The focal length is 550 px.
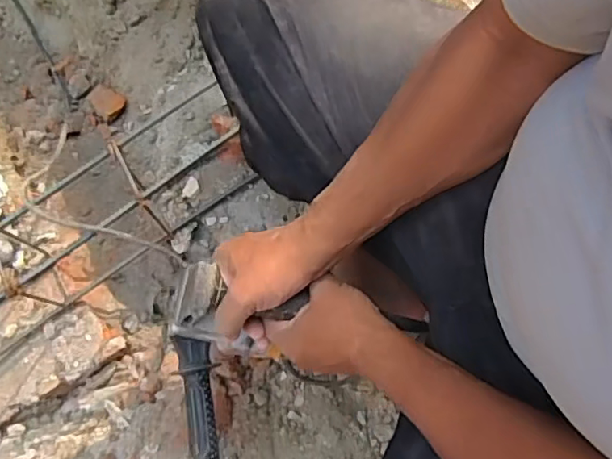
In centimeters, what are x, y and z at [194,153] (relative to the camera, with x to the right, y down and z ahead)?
(-17.9, -12.7, 91.8)

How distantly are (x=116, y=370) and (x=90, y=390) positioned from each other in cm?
4.5

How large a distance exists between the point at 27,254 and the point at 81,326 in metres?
0.141

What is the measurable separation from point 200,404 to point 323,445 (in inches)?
7.83

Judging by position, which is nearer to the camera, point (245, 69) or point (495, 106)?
point (495, 106)

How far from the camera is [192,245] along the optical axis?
913 millimetres

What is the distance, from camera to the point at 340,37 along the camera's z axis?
1.500 ft

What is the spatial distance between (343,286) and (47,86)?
0.809 m

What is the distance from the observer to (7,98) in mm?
1069

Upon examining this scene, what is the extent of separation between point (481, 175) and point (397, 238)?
0.103 meters

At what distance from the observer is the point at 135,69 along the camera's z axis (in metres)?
0.997

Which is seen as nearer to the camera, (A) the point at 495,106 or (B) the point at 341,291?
(A) the point at 495,106

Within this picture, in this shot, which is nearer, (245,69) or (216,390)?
(245,69)

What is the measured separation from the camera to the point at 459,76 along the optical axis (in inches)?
14.91

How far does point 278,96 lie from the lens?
48.0cm

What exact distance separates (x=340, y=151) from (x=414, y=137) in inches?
3.65

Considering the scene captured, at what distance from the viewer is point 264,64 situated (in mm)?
469

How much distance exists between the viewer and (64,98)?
1.015 meters

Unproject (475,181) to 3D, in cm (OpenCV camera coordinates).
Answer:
(14.0, -4.0, 44.2)

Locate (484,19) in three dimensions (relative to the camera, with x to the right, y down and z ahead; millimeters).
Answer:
(122, -143, 357)

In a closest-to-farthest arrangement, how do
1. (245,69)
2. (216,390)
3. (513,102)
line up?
(513,102) < (245,69) < (216,390)

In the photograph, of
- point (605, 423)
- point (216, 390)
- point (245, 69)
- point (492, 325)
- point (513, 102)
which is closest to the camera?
point (605, 423)

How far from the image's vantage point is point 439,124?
1.321 ft
